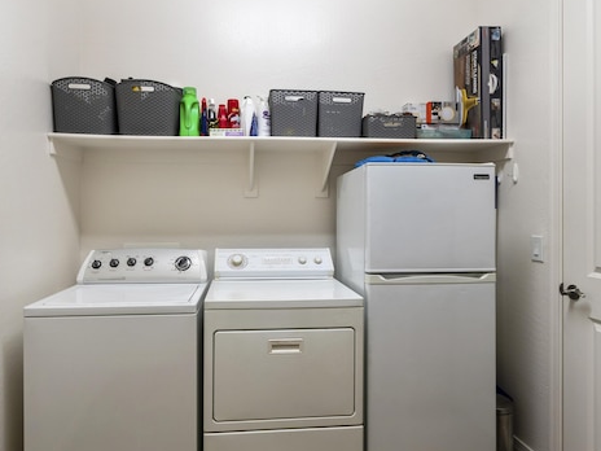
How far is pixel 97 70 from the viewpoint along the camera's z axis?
2072 millimetres

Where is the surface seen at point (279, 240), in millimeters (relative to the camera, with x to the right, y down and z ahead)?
(-134, 88, 2235)

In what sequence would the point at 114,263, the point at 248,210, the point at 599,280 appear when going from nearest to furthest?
1. the point at 599,280
2. the point at 114,263
3. the point at 248,210

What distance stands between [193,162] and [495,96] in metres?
1.70

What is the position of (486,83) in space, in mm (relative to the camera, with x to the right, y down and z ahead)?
(984, -758, 2026)

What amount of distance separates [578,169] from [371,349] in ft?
3.77

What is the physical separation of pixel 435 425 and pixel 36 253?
191 centimetres

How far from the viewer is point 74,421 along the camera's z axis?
137 cm

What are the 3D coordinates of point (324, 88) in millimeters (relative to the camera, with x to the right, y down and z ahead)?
(140, -829, 2249)

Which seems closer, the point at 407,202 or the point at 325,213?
the point at 407,202

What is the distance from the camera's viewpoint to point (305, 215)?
2262mm

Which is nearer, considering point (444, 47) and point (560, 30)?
point (560, 30)

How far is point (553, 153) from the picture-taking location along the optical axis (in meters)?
1.72

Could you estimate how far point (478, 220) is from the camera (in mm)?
1688

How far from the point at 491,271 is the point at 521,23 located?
127 centimetres

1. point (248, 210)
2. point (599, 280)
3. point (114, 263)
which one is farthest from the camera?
point (248, 210)

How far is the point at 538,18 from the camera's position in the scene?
180cm

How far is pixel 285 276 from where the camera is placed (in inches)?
78.9

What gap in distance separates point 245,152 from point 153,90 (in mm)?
602

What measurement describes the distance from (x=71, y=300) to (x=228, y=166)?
42.5 inches

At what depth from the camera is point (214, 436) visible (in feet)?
4.85

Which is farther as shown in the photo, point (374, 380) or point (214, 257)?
point (214, 257)

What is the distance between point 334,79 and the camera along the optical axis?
88.9 inches
